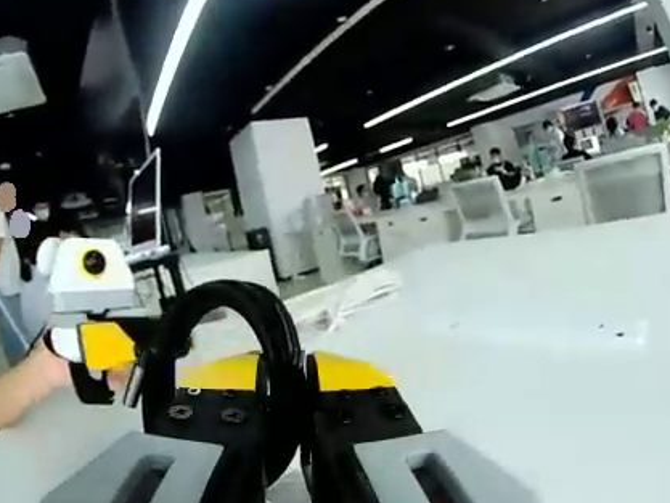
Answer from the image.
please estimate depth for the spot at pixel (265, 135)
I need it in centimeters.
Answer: The spot at pixel (265, 135) sits about 484.9 centimeters away.
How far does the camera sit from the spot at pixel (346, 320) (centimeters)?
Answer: About 48.7 centimeters.
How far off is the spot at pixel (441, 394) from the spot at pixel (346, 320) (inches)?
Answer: Best guess: 9.9 inches.
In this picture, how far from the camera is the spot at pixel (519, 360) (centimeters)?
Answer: That's 25.3 centimeters.
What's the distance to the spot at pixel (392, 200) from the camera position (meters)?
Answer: Roughly 4.692 meters from the viewpoint.
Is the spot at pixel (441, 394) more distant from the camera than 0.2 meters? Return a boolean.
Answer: true
